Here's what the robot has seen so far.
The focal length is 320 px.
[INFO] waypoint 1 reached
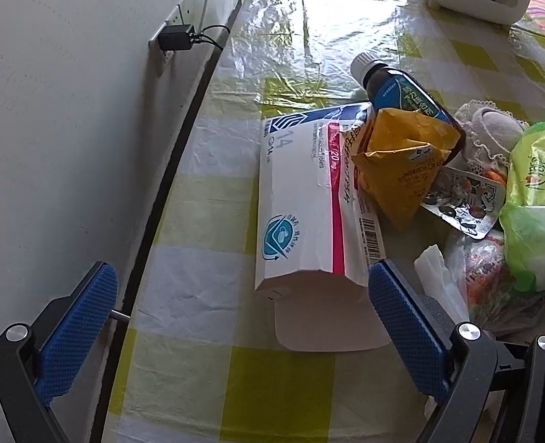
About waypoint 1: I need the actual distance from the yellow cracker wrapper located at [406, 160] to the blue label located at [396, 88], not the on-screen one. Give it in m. 0.086 m
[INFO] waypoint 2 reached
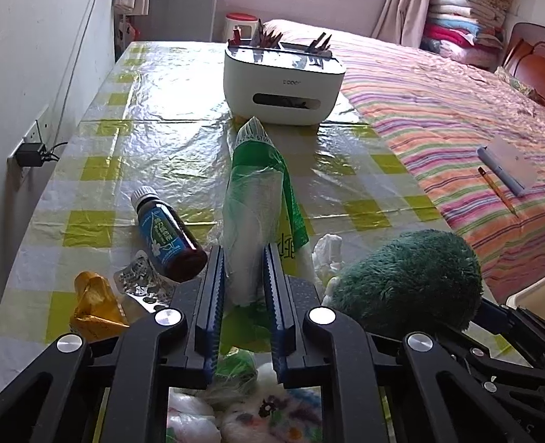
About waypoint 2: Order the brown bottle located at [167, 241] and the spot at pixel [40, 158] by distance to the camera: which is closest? the brown bottle located at [167, 241]
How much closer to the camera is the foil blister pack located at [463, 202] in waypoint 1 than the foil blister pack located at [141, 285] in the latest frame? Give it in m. 0.095 m
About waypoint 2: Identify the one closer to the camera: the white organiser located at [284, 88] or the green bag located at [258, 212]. the green bag
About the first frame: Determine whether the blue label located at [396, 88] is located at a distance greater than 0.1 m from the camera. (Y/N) Y
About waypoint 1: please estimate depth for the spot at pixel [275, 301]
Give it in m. 0.178 m
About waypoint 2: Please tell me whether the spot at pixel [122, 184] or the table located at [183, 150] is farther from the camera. the table located at [183, 150]
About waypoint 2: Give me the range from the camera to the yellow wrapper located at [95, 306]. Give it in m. 0.208 m
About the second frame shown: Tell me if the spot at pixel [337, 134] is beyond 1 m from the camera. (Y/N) N
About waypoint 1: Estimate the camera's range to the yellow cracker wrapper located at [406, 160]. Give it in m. 0.153 m
